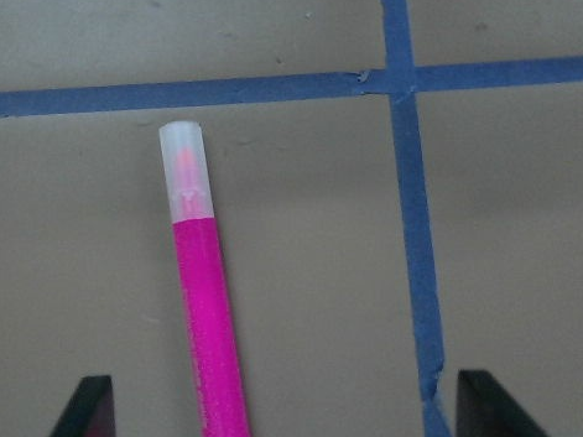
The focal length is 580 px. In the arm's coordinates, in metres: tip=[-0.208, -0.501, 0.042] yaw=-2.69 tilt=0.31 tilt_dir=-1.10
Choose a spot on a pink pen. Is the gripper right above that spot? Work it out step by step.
Pink pen: pixel (209, 328)
Going straight down, the gripper lands at: (274, 368)
Offset right in the picture ≈ -0.022 m
Offset up in the picture ≈ 0.015 m
Picture right, in the arm's axes = (cos(yaw), sin(yaw)) = (cos(-2.69), sin(-2.69)) = (-0.900, -0.436)
Picture up, in the arm's axes = (-sin(yaw), cos(yaw)) = (0.436, -0.900)
Move = offset right × picture right + offset up × picture up = -0.022 × (-0.900, -0.436) + 0.015 × (0.436, -0.900) = (0.026, -0.004) m
Target = tip + move = (-0.208, -0.501) + (0.026, -0.004) = (-0.182, -0.505) m
Distance to move = √(0.026² + (-0.004)²) = 0.026 m
Lined up (within 0.02 m)? 0.026 ≥ 0.02, so no
